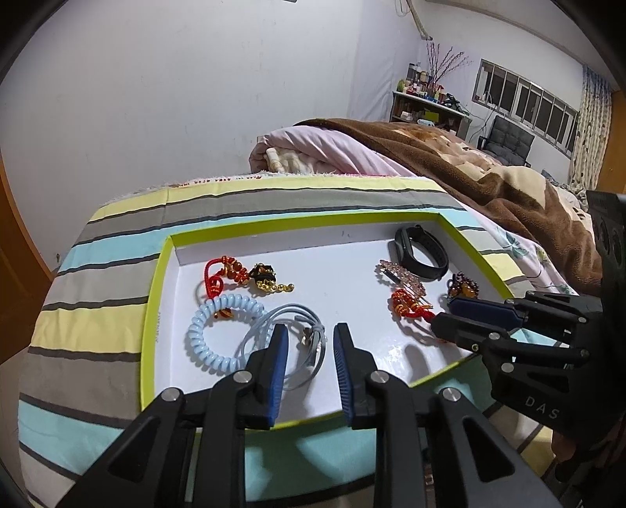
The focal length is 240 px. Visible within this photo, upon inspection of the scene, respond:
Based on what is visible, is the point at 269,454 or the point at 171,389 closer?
the point at 171,389

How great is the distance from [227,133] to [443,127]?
1.988 meters

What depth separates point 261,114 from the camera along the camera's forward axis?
3.644 feet

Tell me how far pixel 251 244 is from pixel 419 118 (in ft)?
8.124

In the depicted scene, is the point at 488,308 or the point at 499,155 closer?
the point at 488,308

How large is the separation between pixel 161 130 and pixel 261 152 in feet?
2.105

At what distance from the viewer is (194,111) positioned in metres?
0.849

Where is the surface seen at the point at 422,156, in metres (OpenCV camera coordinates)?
(0.303, -0.299, 0.542)

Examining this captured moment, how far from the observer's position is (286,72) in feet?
3.337

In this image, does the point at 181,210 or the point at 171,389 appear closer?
the point at 171,389

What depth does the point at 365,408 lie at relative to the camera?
2.65 inches

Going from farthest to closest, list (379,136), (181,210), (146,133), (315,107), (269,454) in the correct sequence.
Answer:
(315,107), (146,133), (379,136), (181,210), (269,454)

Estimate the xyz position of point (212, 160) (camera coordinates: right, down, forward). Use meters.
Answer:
(-0.503, -0.565, 1.089)

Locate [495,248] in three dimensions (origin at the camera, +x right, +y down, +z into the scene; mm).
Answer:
(258, -28, 261)

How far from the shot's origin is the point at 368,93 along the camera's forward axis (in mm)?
1545

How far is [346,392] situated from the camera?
0.253 feet

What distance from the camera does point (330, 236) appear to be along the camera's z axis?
22.2 centimetres

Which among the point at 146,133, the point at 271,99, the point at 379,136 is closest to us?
the point at 379,136

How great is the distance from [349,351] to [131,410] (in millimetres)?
141

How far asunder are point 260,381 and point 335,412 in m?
0.050

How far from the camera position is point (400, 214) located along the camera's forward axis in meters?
0.231

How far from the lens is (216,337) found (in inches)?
5.83

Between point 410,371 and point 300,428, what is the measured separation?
82mm
